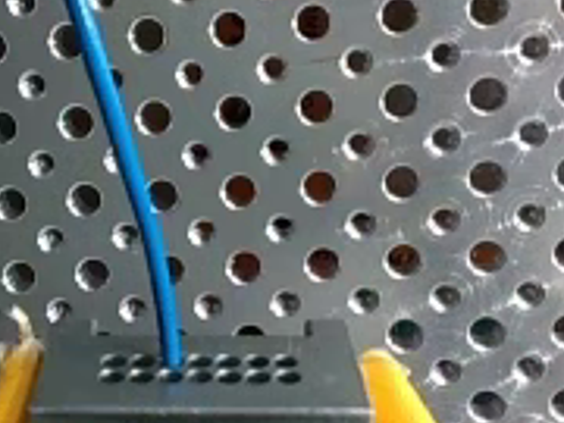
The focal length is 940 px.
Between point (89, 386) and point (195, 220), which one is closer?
point (89, 386)

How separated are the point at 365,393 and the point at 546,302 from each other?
0.463 ft

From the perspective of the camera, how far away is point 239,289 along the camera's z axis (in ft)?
0.801

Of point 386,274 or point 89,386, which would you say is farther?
point 386,274

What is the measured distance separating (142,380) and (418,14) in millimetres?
139

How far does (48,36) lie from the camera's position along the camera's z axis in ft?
0.755

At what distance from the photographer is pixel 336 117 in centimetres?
23.4

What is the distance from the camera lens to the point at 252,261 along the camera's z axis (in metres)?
0.248

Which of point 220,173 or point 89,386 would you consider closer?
point 89,386

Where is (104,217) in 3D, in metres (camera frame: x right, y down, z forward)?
(-0.046, 0.002, 0.240)

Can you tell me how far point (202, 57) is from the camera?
23.1 cm

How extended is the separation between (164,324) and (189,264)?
0.409ft

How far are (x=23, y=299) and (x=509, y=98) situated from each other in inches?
5.23

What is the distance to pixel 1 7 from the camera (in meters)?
0.228

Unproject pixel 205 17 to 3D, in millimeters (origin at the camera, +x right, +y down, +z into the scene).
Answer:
(-19, -47, 228)

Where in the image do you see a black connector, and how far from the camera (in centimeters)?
[202, 408], 11.1 centimeters

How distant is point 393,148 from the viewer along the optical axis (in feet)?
0.772

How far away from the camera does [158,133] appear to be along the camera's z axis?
237mm
